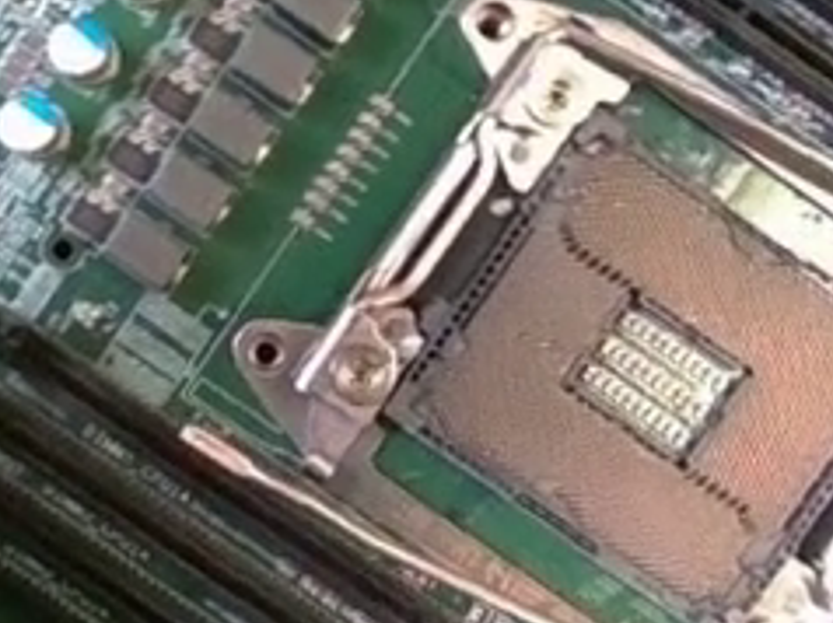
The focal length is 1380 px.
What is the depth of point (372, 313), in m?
0.19
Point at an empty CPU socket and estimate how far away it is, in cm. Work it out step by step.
Location: (642, 372)
Edges: (485, 260), (829, 494)
Size in pixels = √((829 - 485)² + (494 - 260)²) = 416 px
Physical size ≈ 5.8 cm
Depth = focal length × physical size / size in pixels = 1380 × 5.8 / 416 = 19.2 cm
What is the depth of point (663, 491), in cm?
19.3
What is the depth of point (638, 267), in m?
0.19
